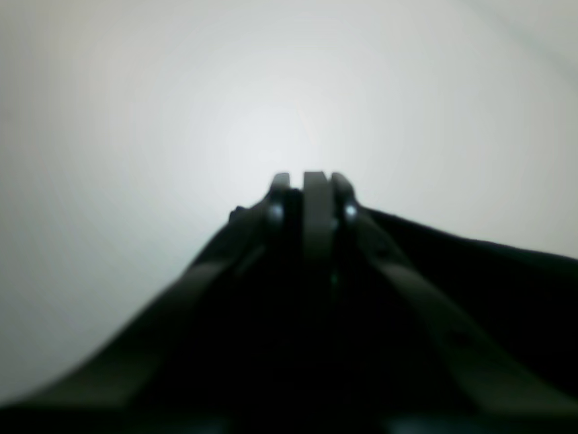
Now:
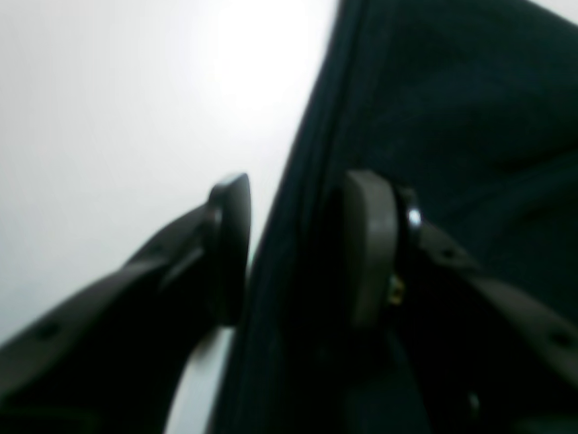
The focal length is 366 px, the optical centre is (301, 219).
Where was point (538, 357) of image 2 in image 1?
on the gripper
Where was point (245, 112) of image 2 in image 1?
hidden
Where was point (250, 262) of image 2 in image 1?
out of view
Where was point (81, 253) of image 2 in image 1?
out of view
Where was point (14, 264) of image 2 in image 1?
out of view
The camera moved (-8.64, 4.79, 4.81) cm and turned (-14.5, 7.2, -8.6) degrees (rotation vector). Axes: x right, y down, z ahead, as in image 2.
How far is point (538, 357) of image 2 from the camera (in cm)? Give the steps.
Match in image 1: it moves with the camera, so can't triangulate
Depth: about 5.5 cm
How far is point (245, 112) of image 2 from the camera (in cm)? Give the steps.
Match in image 1: hidden, so can't triangulate
Depth: about 13.6 cm
